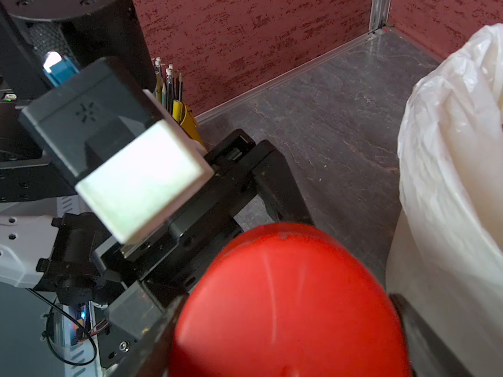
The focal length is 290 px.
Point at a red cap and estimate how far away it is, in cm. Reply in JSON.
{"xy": [290, 339], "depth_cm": 7.2}
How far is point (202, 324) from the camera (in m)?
0.073
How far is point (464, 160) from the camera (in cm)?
20.3
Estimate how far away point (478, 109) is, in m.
0.197
